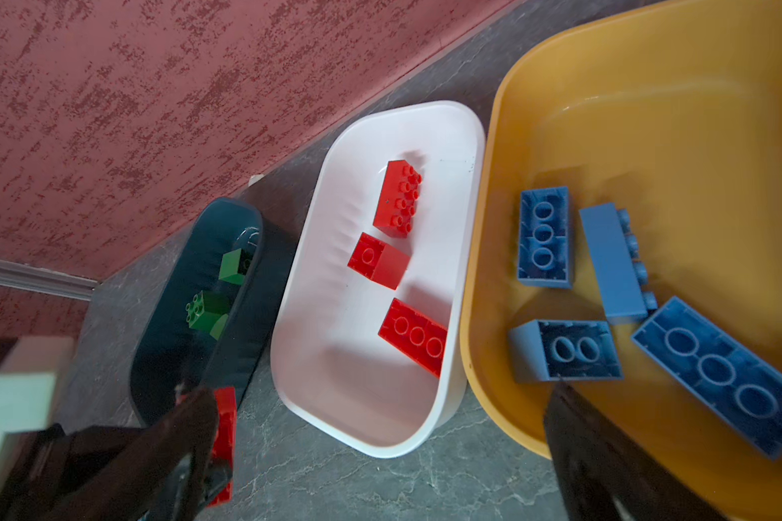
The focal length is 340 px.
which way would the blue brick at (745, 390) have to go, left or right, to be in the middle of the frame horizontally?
left

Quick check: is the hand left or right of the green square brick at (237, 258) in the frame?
right

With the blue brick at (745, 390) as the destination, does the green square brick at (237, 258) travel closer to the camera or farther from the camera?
closer

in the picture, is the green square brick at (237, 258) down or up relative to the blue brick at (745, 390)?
up

